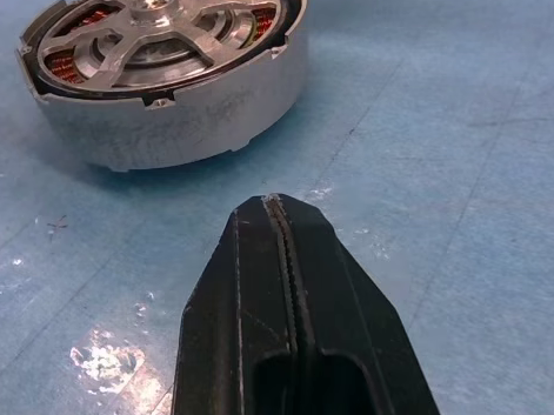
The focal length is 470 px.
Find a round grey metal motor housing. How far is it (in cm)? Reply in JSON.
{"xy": [180, 61], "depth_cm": 13.7}
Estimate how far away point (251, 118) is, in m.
0.130
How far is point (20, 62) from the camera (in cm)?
14.8
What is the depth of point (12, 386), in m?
0.108
